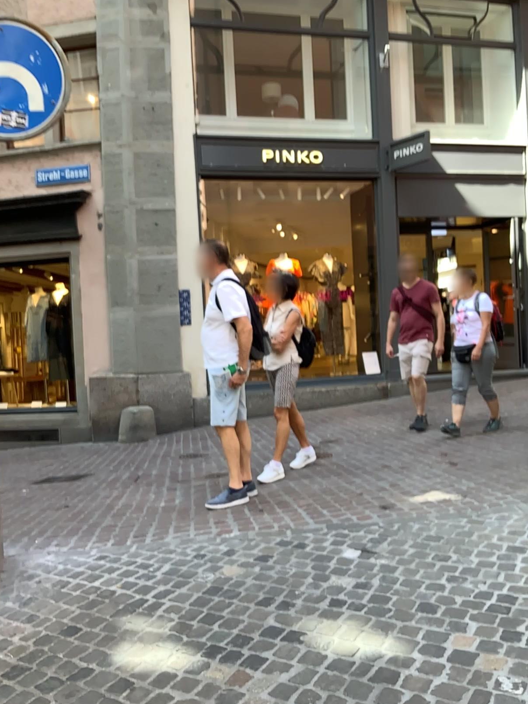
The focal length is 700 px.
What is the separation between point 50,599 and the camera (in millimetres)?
3344

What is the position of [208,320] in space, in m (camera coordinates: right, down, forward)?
(-0.38, -0.22, 4.78)

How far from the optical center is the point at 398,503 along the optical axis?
13.9 ft

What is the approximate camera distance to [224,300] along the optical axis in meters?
4.72

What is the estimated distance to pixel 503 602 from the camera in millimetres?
2831

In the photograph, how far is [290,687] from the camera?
2.44 metres

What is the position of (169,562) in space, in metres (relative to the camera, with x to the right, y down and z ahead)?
(-0.49, 1.08, 3.65)

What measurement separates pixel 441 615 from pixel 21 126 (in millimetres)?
2811

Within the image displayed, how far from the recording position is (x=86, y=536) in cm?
419

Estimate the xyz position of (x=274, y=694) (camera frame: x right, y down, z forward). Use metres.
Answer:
(0.03, 1.16, 2.41)

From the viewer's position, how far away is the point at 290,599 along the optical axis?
3.07 metres

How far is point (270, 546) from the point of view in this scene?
12.2 feet

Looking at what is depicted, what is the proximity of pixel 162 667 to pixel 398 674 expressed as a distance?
2.87 feet

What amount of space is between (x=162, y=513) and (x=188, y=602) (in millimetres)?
1391

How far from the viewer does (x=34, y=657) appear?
2816 mm
